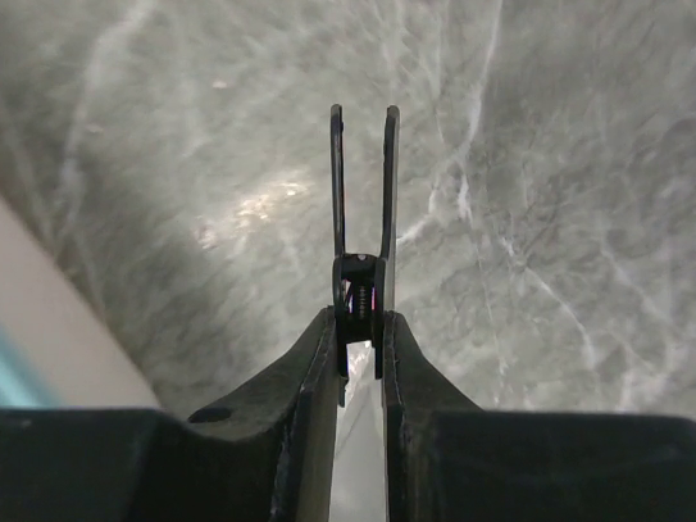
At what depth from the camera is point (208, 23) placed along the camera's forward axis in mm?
256

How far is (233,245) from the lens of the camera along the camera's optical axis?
280 mm

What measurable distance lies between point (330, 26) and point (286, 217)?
3.84 inches

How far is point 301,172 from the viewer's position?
26.4 centimetres

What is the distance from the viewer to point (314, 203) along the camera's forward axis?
0.873 ft

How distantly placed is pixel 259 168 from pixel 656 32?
20.1 centimetres

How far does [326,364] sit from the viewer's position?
0.10m

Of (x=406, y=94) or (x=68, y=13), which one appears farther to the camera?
(x=68, y=13)

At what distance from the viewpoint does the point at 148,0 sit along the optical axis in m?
0.26

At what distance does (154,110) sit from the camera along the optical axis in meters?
0.27

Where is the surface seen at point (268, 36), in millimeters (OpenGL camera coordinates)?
(-39, 111, -252)

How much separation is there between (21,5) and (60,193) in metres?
0.10

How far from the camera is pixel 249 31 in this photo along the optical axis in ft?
0.83

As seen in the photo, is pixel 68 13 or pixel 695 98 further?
pixel 68 13

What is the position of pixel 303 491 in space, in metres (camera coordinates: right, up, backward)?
(-0.007, -0.034, -0.075)

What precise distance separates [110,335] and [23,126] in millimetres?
126

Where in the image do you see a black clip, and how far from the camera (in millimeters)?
(362, 268), 154 millimeters

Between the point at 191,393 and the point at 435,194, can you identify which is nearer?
the point at 435,194
